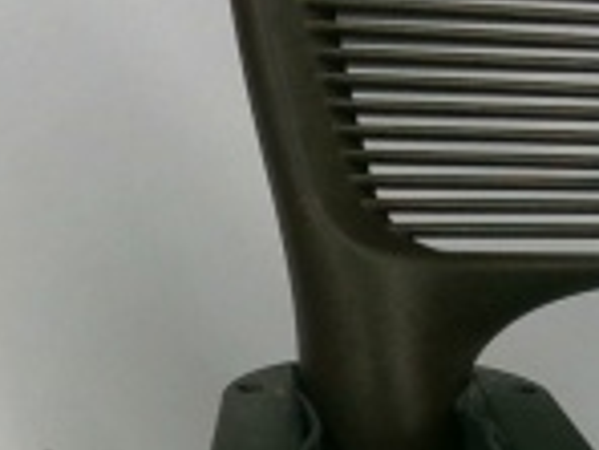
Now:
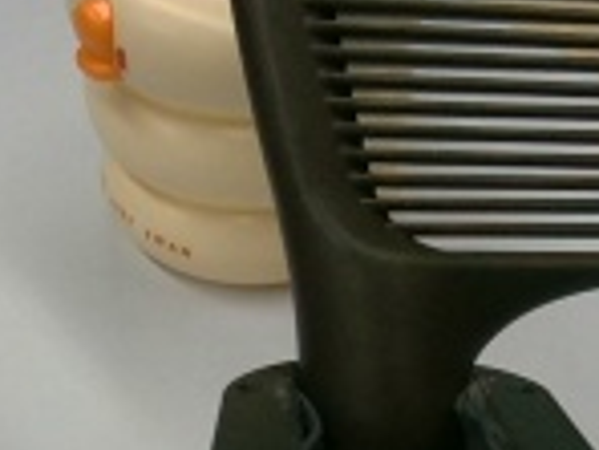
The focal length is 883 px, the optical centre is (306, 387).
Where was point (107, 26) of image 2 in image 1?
out of view
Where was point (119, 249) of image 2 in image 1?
out of view
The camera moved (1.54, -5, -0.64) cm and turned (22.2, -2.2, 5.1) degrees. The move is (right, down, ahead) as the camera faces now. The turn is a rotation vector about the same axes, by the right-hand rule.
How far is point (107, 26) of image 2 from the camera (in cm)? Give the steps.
Match in image 1: out of view, so can't triangulate
Estimated depth ≈ 22.6 cm
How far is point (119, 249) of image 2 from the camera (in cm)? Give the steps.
Match in image 1: out of view, so can't triangulate
Estimated depth ≈ 30.4 cm
